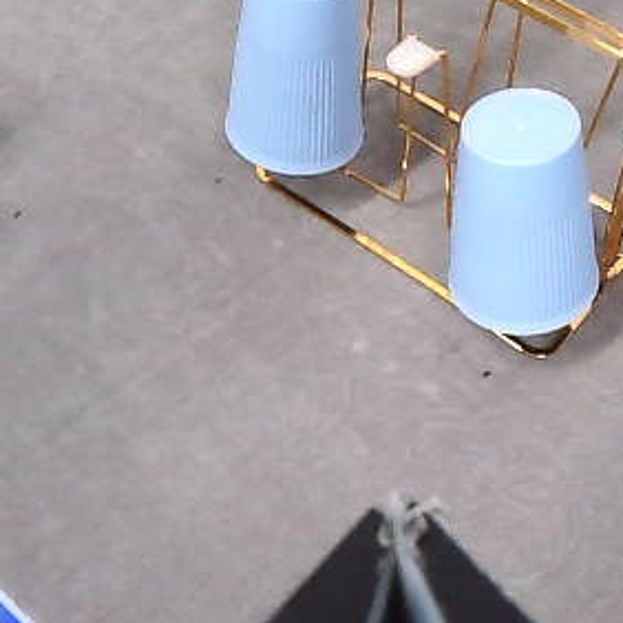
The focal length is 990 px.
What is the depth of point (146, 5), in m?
0.710
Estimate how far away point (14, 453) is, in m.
0.512
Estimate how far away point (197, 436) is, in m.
0.525
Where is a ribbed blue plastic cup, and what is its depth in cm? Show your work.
Location: (292, 109)
Opposite edges: (235, 56), (361, 56)
Apparent size = 361 − 235 = 126 px
Actual size ≈ 6.6 cm
Distance from the camera = focal length × actual size ÷ apparent size = 990 × 6.6 ÷ 126 = 51.9 cm
